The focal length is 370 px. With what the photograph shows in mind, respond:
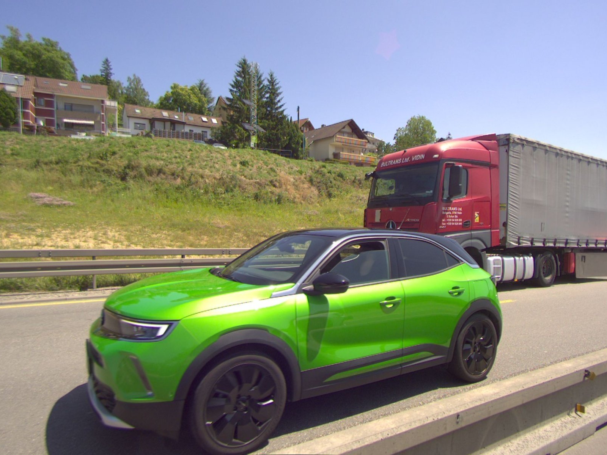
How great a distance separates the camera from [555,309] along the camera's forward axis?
7.20 meters

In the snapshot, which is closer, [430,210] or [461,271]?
[461,271]

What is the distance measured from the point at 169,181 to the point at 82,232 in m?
13.4

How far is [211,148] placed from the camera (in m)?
36.4

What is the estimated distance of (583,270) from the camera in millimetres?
12316

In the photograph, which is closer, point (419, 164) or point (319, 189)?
point (419, 164)

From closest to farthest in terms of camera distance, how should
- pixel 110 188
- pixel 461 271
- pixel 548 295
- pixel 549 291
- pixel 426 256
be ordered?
pixel 461 271, pixel 426 256, pixel 548 295, pixel 549 291, pixel 110 188

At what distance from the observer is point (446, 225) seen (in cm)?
880

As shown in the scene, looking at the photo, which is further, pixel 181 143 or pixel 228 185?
pixel 181 143

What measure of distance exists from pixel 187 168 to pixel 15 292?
84.5 ft

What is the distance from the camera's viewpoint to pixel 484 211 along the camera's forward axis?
30.9ft

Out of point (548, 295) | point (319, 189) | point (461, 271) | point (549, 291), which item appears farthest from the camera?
point (319, 189)

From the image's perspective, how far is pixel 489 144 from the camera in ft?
31.8

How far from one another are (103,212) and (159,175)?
404 inches

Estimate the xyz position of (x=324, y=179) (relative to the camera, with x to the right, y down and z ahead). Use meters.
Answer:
(2.34, -5.16, 42.38)

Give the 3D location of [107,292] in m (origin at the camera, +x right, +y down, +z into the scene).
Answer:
(-4.08, 1.31, 7.70)

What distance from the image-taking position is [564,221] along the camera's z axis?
37.7 ft

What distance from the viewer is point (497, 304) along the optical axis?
3964 mm

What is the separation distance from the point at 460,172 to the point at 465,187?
154 centimetres

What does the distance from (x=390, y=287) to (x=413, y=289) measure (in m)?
0.25

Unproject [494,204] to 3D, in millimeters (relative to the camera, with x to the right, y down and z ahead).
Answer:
(4867, -568, 9605)

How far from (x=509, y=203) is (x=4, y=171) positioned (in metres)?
33.2

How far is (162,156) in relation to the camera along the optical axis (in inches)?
1302
